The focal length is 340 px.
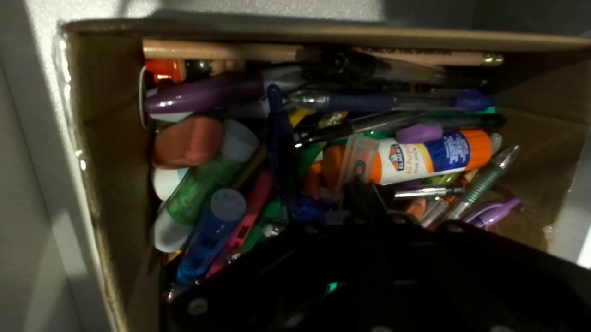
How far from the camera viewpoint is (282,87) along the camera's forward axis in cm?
14.9

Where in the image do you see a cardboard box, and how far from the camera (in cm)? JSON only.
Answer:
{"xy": [110, 138], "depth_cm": 12.4}

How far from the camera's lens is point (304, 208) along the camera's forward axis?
178 mm

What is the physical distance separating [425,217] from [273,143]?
0.11 metres

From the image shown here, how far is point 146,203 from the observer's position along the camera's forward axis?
17.1cm

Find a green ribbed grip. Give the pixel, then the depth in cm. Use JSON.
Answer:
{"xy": [482, 186], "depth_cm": 21.0}

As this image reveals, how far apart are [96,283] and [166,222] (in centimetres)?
10.6

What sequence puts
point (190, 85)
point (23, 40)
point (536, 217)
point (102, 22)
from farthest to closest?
point (536, 217)
point (23, 40)
point (190, 85)
point (102, 22)

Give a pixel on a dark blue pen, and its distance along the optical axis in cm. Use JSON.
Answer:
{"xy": [279, 133], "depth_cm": 15.0}

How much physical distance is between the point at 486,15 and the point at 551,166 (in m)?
0.12

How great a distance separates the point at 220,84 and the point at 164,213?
7.1cm

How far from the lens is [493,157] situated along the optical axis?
21.6 centimetres

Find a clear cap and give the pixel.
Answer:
[358,159]

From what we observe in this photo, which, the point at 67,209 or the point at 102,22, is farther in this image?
the point at 67,209

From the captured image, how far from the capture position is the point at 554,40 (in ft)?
0.47

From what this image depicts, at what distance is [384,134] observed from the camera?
19.1 centimetres

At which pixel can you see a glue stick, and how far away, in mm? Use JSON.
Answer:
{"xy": [415, 159], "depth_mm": 189}

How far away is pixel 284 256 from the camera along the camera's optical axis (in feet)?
0.34

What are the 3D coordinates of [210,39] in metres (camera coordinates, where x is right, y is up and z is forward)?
(-0.035, 0.051, 0.134)

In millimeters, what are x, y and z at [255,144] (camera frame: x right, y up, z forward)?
(-20, 11, 159)

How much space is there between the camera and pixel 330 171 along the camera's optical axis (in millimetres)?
178
